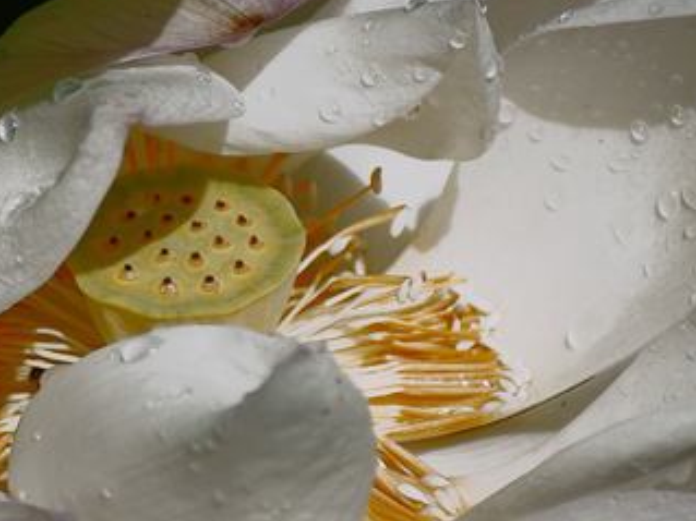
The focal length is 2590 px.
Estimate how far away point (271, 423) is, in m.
0.326
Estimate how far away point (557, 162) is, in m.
0.417
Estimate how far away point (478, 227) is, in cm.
42.5
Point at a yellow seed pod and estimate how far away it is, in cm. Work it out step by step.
Position in the image: (188, 251)
Edge pixels: (68, 264), (304, 240)
Apparent span = sqrt((304 - 68)**2 + (264 - 240)**2) = 237 px
Physical span ~ 3.5 cm
Distance = focal length * physical span / apparent span = 2590 * 3.5 / 237 = 38.2 cm
